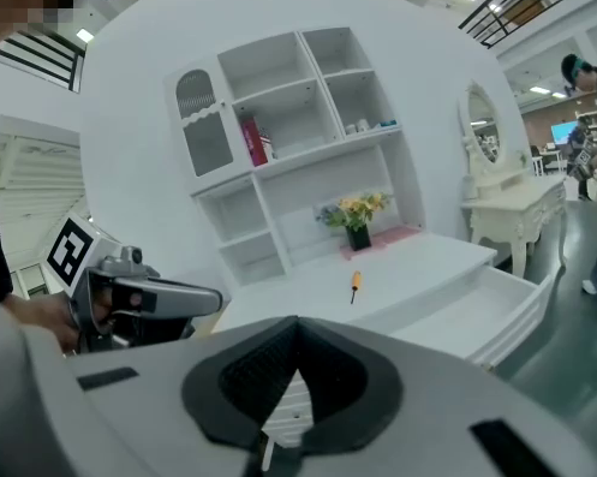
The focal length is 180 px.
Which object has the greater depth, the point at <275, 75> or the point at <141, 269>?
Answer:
the point at <275, 75>
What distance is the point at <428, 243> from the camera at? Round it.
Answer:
approximately 27 inches
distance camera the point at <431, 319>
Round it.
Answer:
approximately 18 inches
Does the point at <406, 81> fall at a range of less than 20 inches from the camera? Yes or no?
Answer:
no
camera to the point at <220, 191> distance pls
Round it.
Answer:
approximately 31 inches
